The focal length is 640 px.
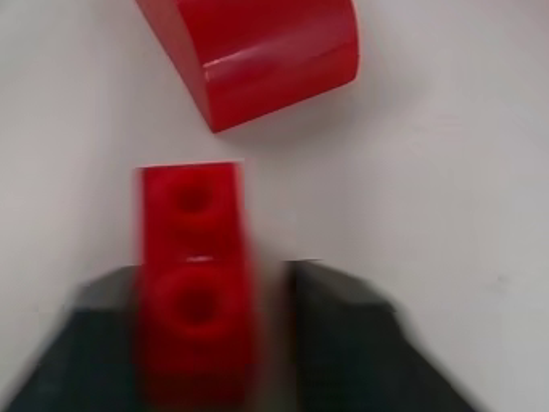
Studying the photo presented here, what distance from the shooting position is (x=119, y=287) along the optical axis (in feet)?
0.28

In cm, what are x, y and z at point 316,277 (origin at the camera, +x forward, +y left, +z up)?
(8.9, -0.6, -1.0)

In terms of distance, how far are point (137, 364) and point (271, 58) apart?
6.3 centimetres

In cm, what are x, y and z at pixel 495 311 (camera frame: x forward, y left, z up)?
(10.9, -3.6, -1.7)

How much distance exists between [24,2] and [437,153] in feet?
0.31

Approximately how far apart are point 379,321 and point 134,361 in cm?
3.0

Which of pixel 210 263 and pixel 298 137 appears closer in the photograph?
pixel 210 263

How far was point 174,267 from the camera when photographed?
3.40 inches

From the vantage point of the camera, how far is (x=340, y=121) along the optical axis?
125 millimetres

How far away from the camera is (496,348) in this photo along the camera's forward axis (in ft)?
0.35

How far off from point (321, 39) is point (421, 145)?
2.7cm

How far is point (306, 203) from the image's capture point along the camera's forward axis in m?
0.12

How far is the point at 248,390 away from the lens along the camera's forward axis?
8.9 cm

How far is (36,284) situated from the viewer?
0.10 m

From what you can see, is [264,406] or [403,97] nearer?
[264,406]

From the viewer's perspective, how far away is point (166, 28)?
0.12 metres

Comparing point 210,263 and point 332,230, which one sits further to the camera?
point 332,230

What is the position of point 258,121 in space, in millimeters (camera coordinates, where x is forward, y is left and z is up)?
(124, 3, 16)

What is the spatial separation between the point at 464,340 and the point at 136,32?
0.288ft

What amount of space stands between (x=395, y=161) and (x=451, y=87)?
2.2 cm

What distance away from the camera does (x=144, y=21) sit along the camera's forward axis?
0.444ft
